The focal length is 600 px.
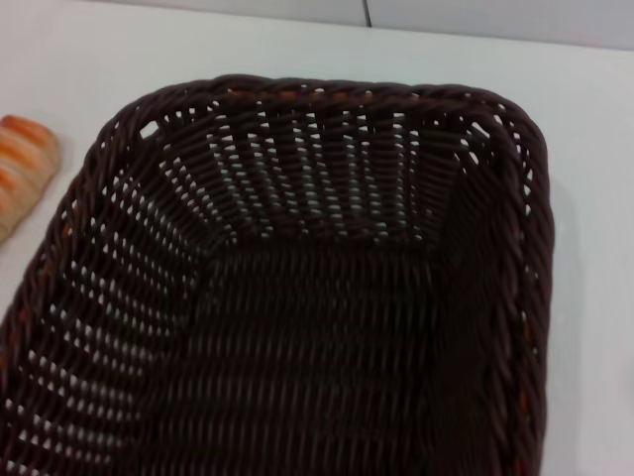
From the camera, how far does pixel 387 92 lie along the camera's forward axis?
27.2 cm

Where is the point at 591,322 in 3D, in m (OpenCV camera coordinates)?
(0.139, 0.043, 0.314)

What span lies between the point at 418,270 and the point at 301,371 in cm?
8.4

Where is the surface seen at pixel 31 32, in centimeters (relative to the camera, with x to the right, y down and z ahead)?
(-26.6, -18.9, 55.1)

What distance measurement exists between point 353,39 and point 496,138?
0.738ft

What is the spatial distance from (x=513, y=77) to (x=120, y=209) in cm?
26.7

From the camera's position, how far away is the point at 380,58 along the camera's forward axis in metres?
0.430

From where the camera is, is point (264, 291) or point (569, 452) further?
point (264, 291)

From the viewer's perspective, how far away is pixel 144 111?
294mm

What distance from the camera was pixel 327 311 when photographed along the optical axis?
32.9cm

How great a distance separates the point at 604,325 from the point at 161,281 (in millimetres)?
236

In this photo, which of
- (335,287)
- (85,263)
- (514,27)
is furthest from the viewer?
(514,27)

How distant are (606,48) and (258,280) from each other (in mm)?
273

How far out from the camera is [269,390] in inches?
12.21

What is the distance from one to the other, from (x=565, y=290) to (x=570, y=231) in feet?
0.120

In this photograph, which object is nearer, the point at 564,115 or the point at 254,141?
the point at 254,141

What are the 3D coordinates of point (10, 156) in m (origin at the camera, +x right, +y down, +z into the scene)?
(-0.204, -0.054, 0.394)

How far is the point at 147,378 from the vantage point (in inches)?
12.63

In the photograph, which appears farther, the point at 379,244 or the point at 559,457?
the point at 379,244

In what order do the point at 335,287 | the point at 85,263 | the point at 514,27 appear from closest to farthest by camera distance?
the point at 85,263 < the point at 335,287 < the point at 514,27

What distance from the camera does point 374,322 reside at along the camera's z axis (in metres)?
0.320

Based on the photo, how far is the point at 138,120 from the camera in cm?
29.2

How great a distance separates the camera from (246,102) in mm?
288
